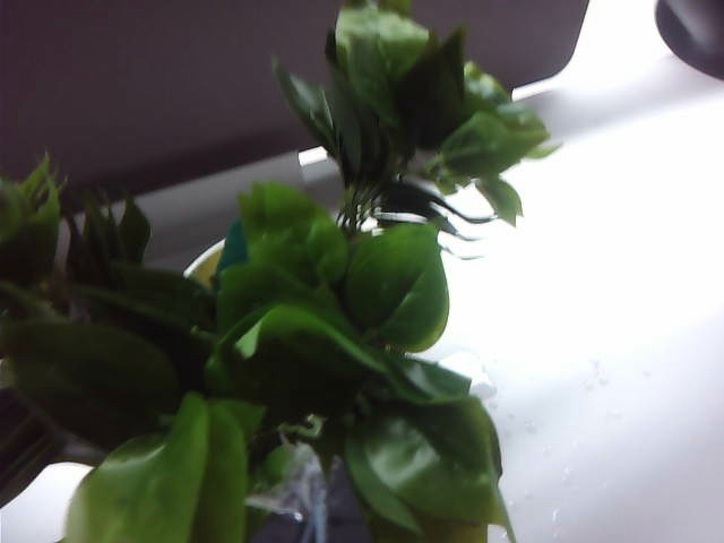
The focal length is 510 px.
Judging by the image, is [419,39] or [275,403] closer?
[275,403]

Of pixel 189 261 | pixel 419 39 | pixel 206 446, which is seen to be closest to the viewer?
pixel 206 446

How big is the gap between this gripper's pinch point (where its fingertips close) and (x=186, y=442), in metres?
0.08

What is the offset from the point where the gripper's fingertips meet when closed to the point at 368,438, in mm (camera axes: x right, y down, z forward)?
(8, 24, 98)

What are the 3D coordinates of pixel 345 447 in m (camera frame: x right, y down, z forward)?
(-0.010, 0.064, 0.189)

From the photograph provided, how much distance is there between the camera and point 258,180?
0.58 m

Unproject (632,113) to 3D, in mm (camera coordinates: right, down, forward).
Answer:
(350, -214, 692)

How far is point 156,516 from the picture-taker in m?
0.14

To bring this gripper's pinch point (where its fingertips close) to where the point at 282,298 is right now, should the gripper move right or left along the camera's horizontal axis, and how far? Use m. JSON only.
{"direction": "left", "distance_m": 0.022}

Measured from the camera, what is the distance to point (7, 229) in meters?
0.22

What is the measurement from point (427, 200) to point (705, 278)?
35.6 cm

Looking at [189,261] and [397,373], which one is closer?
[397,373]

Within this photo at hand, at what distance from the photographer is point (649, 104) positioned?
2.318ft

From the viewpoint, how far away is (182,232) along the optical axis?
1.811ft

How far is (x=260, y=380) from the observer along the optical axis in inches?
7.03

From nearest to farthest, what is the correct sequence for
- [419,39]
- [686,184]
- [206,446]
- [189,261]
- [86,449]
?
[206,446] → [86,449] → [419,39] → [189,261] → [686,184]

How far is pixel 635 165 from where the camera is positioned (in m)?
0.62

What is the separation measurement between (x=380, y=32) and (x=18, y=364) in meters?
0.22

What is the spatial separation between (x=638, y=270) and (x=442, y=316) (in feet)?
1.25

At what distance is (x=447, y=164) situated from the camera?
0.975ft

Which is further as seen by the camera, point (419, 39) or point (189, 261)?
point (189, 261)

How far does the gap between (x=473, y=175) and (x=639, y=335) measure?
0.879 feet

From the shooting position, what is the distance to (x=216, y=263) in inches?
13.90

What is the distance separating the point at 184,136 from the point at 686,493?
528 mm

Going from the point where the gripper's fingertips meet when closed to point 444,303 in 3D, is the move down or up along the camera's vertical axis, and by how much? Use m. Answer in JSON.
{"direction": "up", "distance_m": 0.025}

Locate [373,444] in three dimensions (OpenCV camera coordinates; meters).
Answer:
(0.001, 0.064, 0.191)

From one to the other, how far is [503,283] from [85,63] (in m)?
0.42
